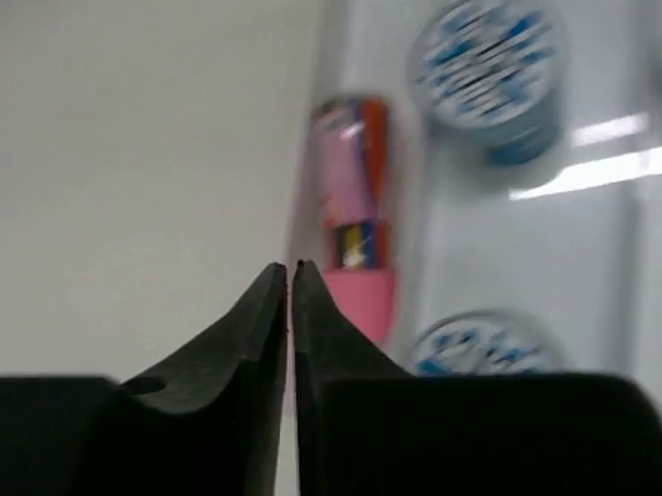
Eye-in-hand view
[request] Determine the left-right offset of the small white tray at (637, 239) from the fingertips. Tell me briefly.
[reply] Probably 15.9 cm right.
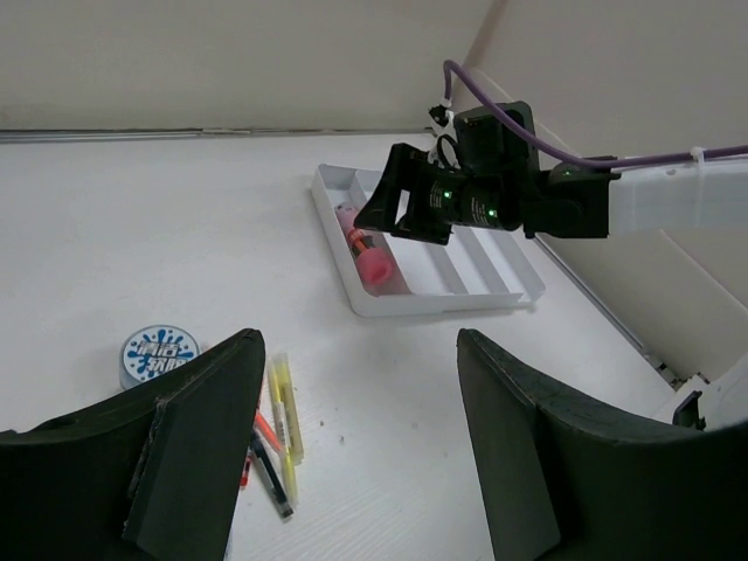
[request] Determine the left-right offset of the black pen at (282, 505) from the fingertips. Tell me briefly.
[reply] Probably 7.9 cm left.
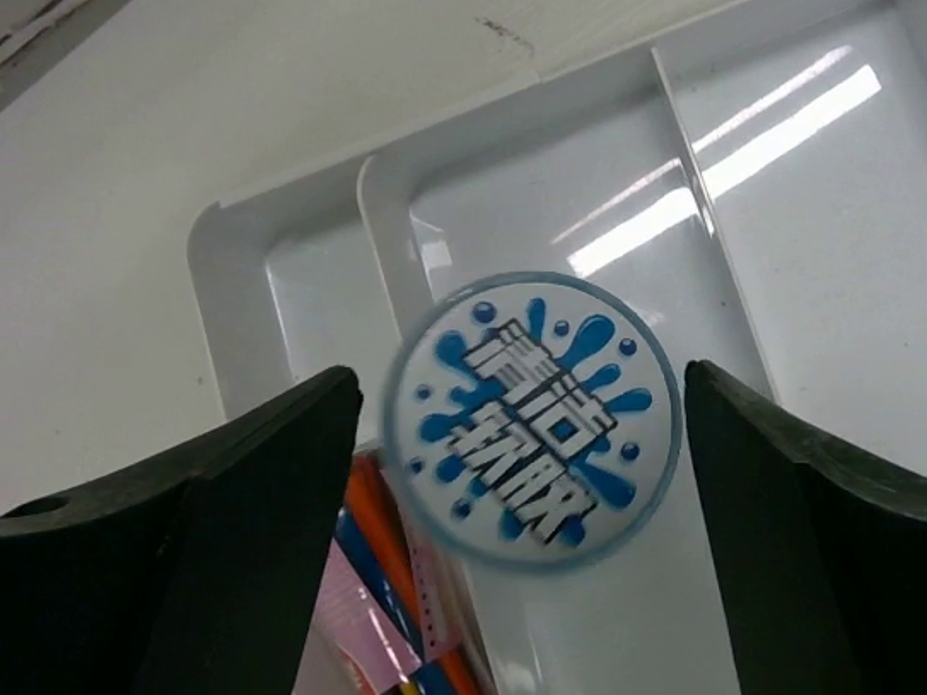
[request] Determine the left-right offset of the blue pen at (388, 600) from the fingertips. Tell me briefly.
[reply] Probably 4.2 cm left.
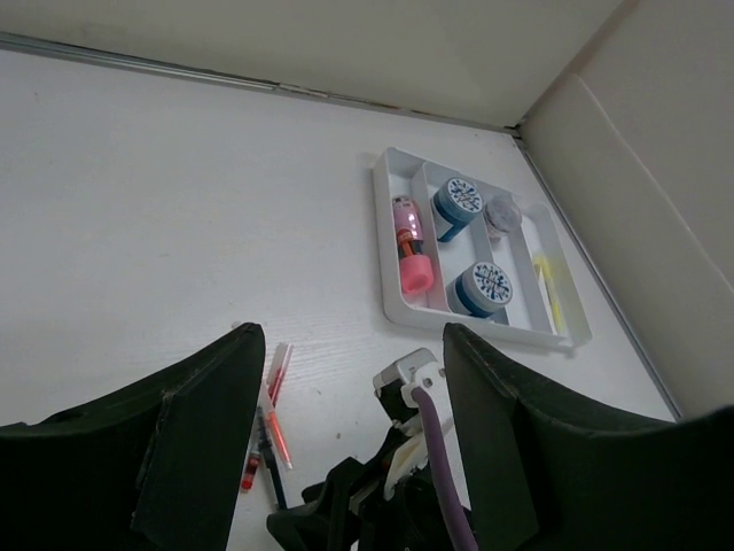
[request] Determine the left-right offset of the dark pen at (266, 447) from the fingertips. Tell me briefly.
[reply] Probably 8.5 cm left.
